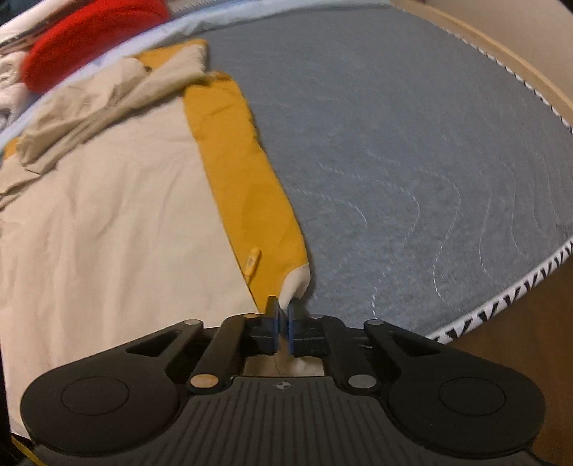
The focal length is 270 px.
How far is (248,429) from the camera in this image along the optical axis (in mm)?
42

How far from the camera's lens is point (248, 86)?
33.9cm

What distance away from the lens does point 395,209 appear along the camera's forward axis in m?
0.204

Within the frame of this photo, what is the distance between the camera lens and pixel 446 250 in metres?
0.180

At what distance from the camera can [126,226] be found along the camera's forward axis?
0.722ft

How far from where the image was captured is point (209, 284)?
18.6cm

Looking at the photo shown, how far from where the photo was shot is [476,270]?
6.65 inches

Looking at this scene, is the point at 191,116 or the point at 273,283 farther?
the point at 191,116

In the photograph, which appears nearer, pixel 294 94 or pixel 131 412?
pixel 131 412

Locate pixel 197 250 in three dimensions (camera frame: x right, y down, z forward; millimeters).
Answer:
(-69, 7, 201)

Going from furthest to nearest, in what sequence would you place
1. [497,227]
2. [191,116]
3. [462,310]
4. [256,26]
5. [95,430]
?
[256,26] > [191,116] > [497,227] > [462,310] > [95,430]

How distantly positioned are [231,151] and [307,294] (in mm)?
153

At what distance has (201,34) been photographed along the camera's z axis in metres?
0.542

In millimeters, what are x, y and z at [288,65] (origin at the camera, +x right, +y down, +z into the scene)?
(4, -283, 367)

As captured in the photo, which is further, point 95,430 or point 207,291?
point 207,291

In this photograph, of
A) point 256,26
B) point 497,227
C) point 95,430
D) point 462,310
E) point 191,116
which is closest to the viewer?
point 95,430

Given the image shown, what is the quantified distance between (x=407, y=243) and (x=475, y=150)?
16.6 centimetres

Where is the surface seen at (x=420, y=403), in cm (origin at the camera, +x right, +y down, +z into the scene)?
(2.9, 3.6, 4.5)

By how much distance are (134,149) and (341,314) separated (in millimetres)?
289

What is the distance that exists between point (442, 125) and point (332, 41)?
1.030ft

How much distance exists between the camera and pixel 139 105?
330mm

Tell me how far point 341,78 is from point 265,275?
319mm

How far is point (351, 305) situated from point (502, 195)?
19.5cm
